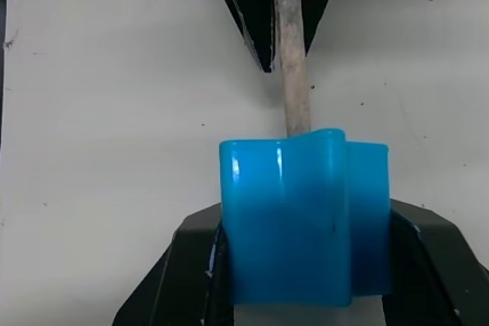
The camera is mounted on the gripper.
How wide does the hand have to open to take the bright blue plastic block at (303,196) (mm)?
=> The real width of the bright blue plastic block at (303,196) is roughly 30 mm.
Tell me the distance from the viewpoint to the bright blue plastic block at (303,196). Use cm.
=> Measured from the camera, the bright blue plastic block at (303,196) is 7.6 cm away.
